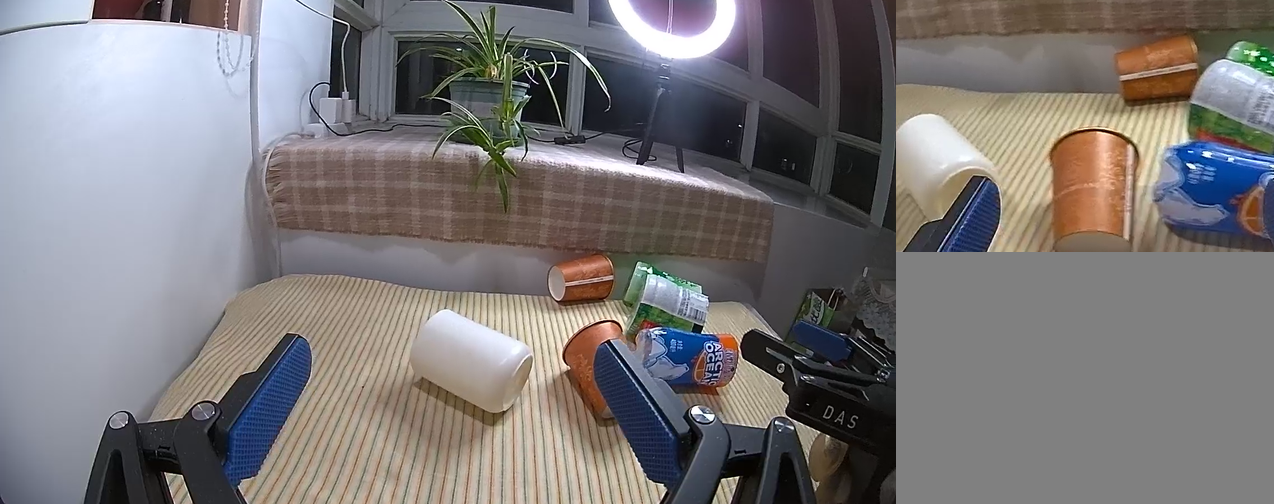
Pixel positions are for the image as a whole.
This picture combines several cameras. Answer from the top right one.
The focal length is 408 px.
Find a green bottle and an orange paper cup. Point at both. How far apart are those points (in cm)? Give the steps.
Green bottle: at (1262, 98), depth ≈ 30.3 cm
Orange paper cup: at (1093, 191), depth ≈ 25.7 cm
Offset across the image ≈ 13.9 cm
Depth offset = 30.3 - 25.7 = 4.6 cm
Distance = √(offset across the image² + depth offset²) = √(13.9² + 4.6²) = 14.6 cm
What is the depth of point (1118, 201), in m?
0.258
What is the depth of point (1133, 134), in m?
0.399
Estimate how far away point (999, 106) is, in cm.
46.8
